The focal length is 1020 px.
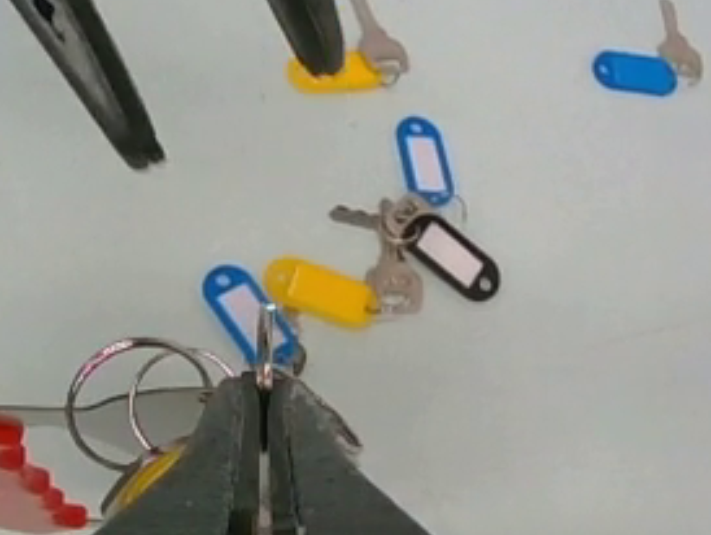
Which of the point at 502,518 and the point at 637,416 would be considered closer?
the point at 502,518

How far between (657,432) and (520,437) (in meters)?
0.07

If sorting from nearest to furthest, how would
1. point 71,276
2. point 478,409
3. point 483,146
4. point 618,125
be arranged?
point 71,276, point 478,409, point 483,146, point 618,125

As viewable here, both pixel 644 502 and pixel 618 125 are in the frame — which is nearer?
pixel 644 502

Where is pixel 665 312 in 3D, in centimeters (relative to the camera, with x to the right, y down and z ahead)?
(14.2, 2.1, 48.1)

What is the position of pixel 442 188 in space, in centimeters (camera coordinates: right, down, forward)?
(3.8, -3.6, 46.7)

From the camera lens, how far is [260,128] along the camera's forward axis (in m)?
0.45

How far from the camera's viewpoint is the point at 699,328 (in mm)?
484

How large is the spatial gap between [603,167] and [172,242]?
0.22 metres

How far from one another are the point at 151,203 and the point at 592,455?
21.3cm

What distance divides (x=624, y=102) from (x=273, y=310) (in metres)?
0.23

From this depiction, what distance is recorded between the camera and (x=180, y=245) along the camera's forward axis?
414 mm

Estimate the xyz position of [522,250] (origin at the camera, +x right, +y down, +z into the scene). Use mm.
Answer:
(75, -8, 470)

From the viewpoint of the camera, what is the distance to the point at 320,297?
0.42 m

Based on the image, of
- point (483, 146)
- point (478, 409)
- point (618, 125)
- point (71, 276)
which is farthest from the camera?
point (618, 125)

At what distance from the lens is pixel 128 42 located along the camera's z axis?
1.478 ft

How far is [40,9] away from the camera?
4.46 inches

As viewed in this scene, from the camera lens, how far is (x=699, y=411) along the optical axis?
46.2 centimetres

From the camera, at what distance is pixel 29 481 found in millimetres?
201

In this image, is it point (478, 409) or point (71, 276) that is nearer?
point (71, 276)

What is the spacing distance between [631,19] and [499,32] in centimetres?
8.6

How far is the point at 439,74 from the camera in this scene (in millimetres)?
501

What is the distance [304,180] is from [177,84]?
7.1 centimetres
